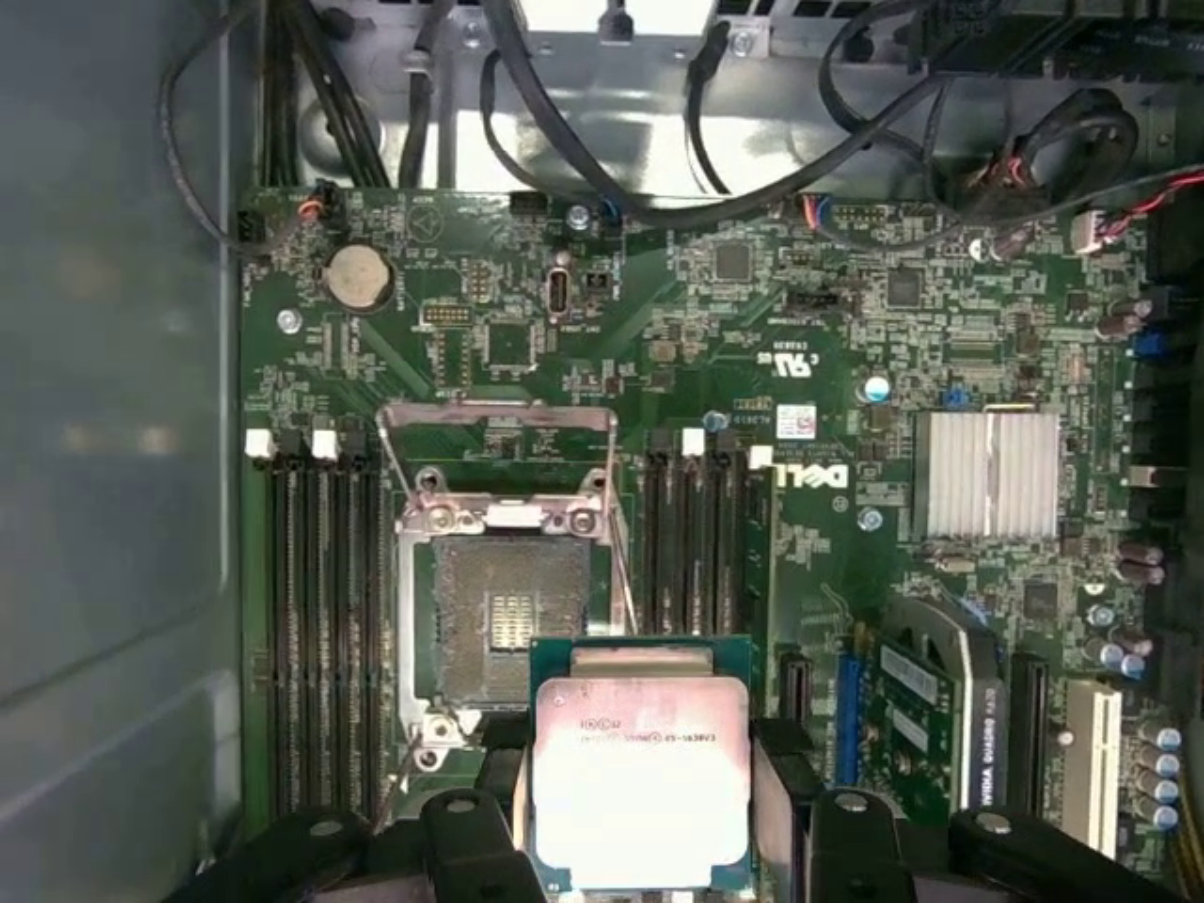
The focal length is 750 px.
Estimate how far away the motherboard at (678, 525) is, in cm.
25.0
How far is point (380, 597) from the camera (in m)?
0.25
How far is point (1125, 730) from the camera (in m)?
0.26
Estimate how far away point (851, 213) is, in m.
0.25
